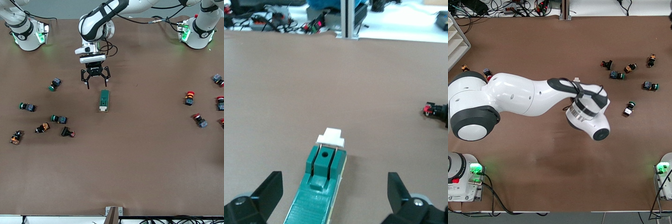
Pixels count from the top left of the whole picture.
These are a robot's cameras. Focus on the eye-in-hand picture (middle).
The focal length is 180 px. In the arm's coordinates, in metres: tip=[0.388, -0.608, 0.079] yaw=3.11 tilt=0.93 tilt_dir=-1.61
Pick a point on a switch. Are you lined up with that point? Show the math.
Switch: pixel (319, 187)
Spot straight below the gripper: (338, 216)
Offset right in the image ≈ -0.022 m
Offset up in the image ≈ 0.021 m
Image right, in the arm's axes = (cos(yaw), sin(yaw)) = (cos(3.11), sin(3.11)) = (-1.000, 0.032)
Image up, in the arm's axes = (-sin(yaw), cos(yaw)) = (-0.032, -1.000)
Move = offset right × image right + offset up × image up = -0.022 × (-1.000, 0.032) + 0.021 × (-0.032, -1.000) = (0.021, -0.022) m
New position = tip + move = (0.388, -0.608) + (0.021, -0.022) = (0.409, -0.630) m
Distance to move = √(0.021² + (-0.022)²) = 0.030 m
Lined up (within 0.02 m)? 0.030 ≥ 0.02, so no
